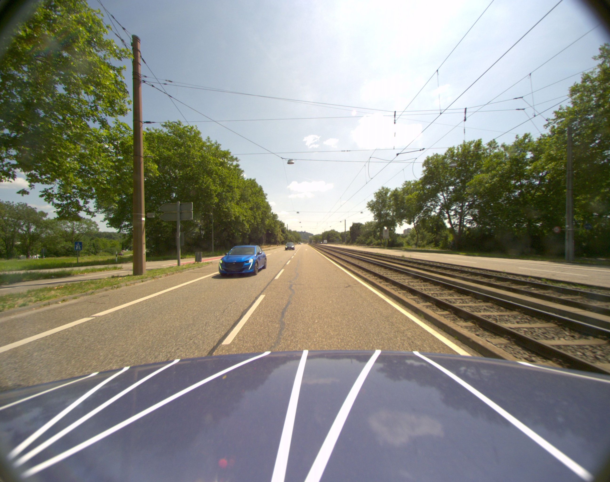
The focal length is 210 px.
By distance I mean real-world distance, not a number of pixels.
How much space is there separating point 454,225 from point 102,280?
43829 millimetres

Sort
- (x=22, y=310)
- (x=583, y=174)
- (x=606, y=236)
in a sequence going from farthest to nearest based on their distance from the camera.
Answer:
(x=606, y=236), (x=583, y=174), (x=22, y=310)

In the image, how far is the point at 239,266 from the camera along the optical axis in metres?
9.62

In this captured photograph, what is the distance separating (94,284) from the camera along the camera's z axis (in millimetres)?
8722

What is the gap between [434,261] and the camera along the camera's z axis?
17.4 meters

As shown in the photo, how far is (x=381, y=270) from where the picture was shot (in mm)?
12986

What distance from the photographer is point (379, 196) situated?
64183mm

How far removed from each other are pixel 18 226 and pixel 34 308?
298 feet

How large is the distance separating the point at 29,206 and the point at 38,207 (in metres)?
2.78

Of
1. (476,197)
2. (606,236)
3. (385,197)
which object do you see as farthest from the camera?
(385,197)

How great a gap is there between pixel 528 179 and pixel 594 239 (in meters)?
8.91

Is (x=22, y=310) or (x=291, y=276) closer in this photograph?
(x=22, y=310)

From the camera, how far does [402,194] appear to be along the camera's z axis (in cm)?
5262

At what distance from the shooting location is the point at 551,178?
24.0 metres

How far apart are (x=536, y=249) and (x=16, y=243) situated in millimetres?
113669

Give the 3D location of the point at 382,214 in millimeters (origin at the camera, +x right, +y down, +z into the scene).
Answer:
(21132, -7810, 59198)

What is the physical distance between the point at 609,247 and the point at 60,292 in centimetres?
4042

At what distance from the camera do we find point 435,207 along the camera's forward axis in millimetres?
36845

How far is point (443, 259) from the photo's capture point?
63.7 feet

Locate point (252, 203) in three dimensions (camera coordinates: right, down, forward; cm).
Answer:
(-1002, -755, 4026)

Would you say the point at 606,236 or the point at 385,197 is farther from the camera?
the point at 385,197

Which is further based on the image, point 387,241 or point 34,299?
point 387,241

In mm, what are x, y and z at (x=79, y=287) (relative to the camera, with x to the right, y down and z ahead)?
(-8577, 1661, 8110)
